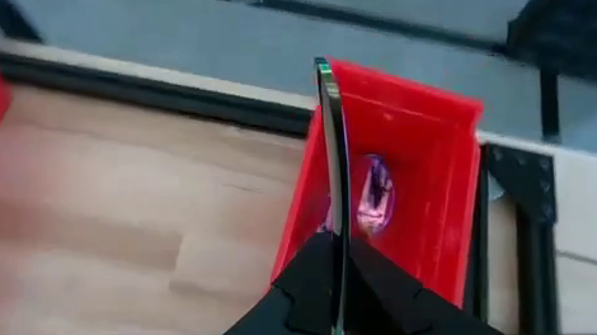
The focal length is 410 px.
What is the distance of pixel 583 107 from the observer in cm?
134.8

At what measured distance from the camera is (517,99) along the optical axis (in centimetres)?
134.1

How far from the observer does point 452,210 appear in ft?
0.851

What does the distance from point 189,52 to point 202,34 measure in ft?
0.256

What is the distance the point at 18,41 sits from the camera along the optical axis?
1.192 ft

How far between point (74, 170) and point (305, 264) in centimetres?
30.4

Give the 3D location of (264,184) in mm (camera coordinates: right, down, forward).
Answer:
(-28, 14, 340)

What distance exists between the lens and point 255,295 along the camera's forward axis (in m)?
0.304

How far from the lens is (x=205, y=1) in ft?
4.559

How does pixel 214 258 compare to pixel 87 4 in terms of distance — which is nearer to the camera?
pixel 214 258

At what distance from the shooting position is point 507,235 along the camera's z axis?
1.123ft

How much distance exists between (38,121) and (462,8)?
4.912 feet

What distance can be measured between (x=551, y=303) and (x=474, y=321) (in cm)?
31.2

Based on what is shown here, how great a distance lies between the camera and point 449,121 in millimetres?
286

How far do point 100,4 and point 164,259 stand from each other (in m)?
1.312

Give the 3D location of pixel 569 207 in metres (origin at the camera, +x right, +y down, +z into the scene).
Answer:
(0.240, 0.036, 0.360)

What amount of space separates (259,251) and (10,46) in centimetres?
27.8

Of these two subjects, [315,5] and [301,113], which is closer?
[301,113]

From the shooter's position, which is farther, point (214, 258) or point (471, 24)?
point (471, 24)

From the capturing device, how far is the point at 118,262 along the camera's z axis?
303 mm

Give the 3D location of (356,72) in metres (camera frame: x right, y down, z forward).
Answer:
(0.039, -0.063, 0.278)
